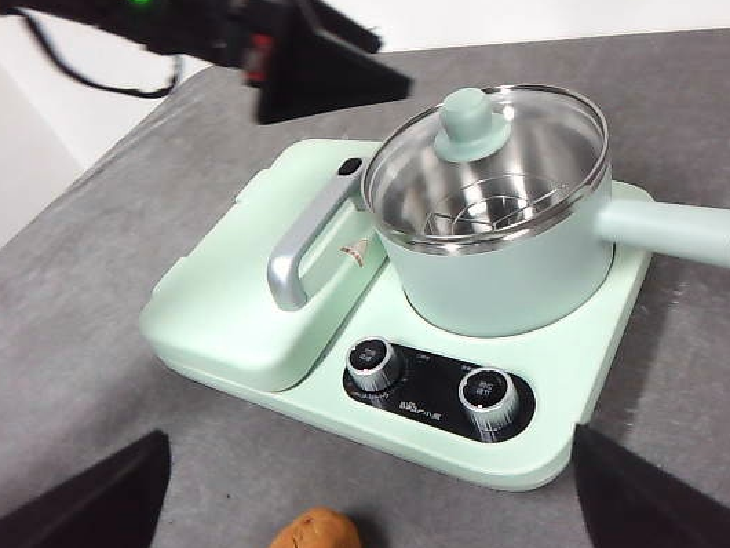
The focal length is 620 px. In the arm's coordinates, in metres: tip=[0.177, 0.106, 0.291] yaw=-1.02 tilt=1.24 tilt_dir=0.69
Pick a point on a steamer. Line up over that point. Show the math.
Steamer: pixel (504, 267)
Spot straight below the gripper: below the picture
Offset right in the picture ≈ 0.027 m
Offset up in the picture ≈ 0.212 m
Picture right, in the arm's axes = (cos(yaw), sin(yaw)) = (cos(-1.02), sin(-1.02)) = (0.523, -0.852)
Picture up, in the arm's axes = (-sin(yaw), cos(yaw)) = (0.852, 0.523)
Move = offset right · picture right + offset up · picture up = 0.027 · (0.523, -0.852) + 0.212 · (0.852, 0.523) = (0.195, 0.088) m
New position = tip + move = (0.177, 0.106) + (0.195, 0.088) = (0.372, 0.194) m
Length of the move = √(0.195² + 0.088²) = 0.214 m
Already lined up (within 0.02 m)? 0.214 ≥ 0.02, so no
